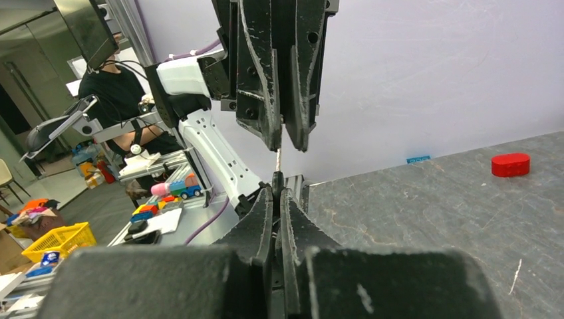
Question: Camera-to-spot at (223, 180) range?
Answer: 52.9 cm.

Question: Camera-to-spot at (195, 34) range?
Answer: 71.6 cm.

Question: Camera-to-spot at (539, 195) range?
Answer: 51.1 cm.

Question: Camera-to-spot at (77, 189) range?
Answer: 418.1 cm.

Question: Camera-to-spot at (23, 28) range?
Answer: 402.3 cm.

Question: Camera-to-spot at (31, 216) range?
Answer: 276.2 cm.

